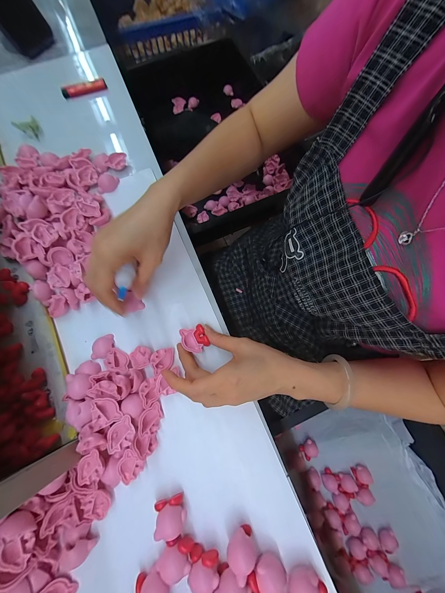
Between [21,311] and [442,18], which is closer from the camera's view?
[442,18]

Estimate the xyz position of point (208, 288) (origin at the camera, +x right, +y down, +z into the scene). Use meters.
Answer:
(-0.020, -0.011, 0.328)

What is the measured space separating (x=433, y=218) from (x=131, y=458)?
0.374 m

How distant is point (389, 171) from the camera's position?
7.55 inches

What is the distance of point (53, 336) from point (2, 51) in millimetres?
626

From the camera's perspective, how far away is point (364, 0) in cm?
17.5

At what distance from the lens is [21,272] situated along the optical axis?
325mm

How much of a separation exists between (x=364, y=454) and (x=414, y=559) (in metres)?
0.207

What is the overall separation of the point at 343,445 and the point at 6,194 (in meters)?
0.767

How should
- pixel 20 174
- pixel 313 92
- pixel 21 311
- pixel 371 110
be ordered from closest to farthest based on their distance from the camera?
pixel 371 110 < pixel 313 92 < pixel 21 311 < pixel 20 174

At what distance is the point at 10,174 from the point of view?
36.3 cm

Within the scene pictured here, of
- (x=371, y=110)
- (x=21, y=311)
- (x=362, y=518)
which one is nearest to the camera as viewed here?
(x=371, y=110)

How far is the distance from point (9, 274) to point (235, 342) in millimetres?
323

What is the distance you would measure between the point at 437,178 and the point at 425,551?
2.367 feet

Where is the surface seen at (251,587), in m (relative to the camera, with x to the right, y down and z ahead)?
(0.029, 0.286, 0.222)

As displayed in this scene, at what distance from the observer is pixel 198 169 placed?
280 millimetres

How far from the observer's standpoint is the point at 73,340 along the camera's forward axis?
311mm

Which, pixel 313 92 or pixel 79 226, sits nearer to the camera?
pixel 313 92

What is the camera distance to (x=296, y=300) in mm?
305

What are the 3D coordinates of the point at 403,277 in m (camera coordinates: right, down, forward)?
(0.159, -0.017, 0.200)

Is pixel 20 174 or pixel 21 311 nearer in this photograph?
pixel 21 311

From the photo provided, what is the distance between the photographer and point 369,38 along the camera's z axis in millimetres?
178

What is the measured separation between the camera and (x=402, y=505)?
19.30 inches
